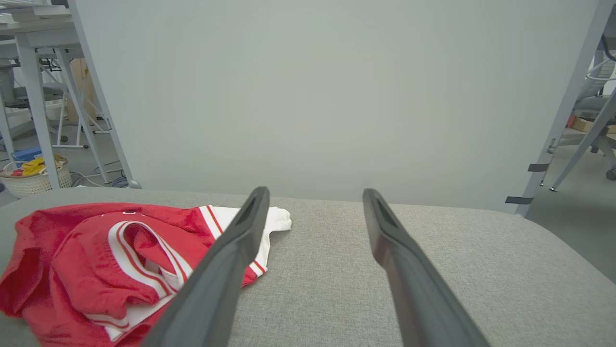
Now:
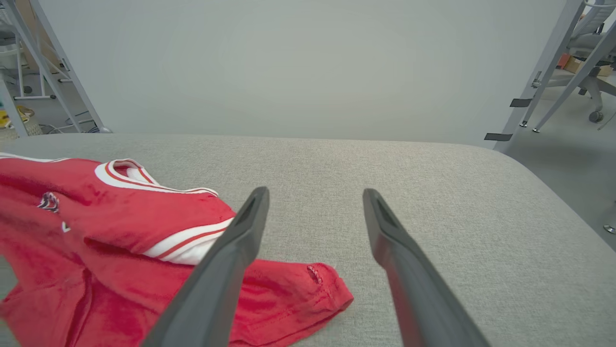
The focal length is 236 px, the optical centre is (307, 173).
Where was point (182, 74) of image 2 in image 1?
[213, 136]
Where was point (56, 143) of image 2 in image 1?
[92, 198]
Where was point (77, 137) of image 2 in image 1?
[110, 192]
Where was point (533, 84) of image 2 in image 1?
[548, 150]
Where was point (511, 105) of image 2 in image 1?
[529, 169]
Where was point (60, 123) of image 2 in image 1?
[89, 172]
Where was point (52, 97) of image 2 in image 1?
[85, 147]
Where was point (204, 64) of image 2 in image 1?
[234, 128]
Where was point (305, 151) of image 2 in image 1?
[331, 214]
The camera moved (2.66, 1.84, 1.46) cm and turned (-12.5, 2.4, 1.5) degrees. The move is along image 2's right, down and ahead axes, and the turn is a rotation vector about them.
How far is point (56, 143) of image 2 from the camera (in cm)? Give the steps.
Same point in image 1: (92, 198)
Lens distortion: too large to triangulate
Depth by eye ≈ 42.7 cm
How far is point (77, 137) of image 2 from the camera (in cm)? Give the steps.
Same point in image 1: (110, 192)
Lens distortion: too large to triangulate
Depth by eye ≈ 45.4 cm
